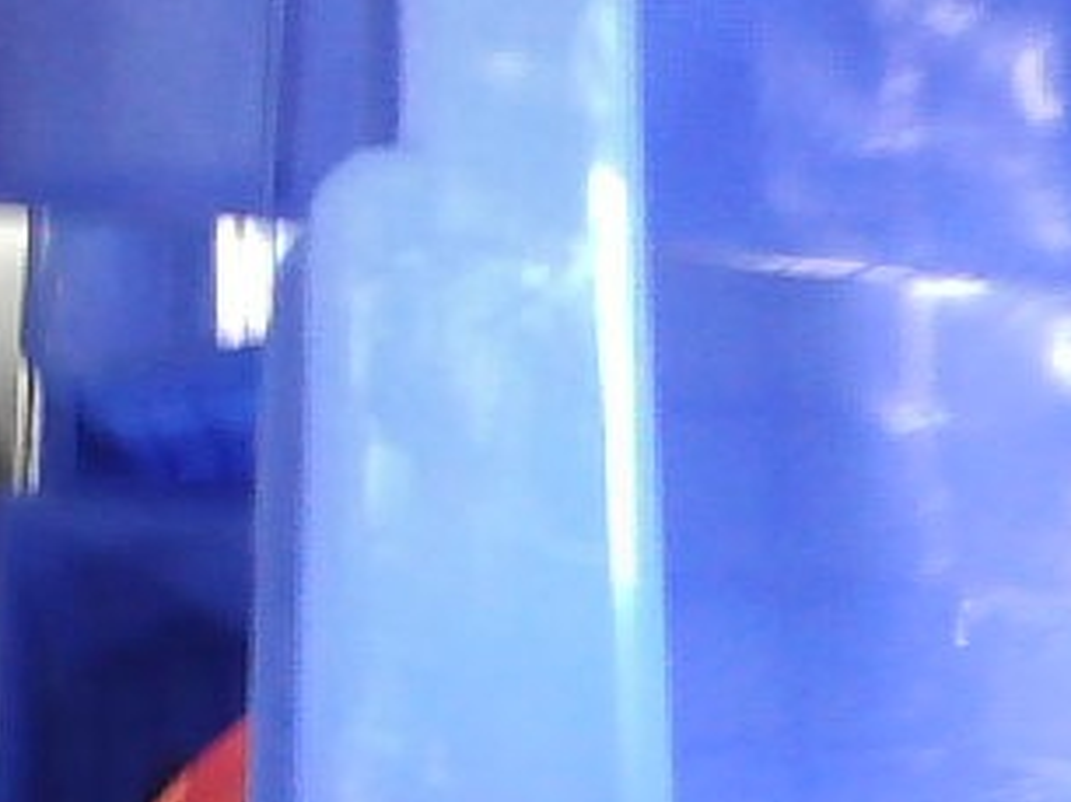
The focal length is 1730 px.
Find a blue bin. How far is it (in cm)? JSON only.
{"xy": [467, 705], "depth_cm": 8.8}
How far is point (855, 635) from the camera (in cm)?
29.2
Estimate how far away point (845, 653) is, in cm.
29.0
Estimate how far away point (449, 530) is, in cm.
9.1
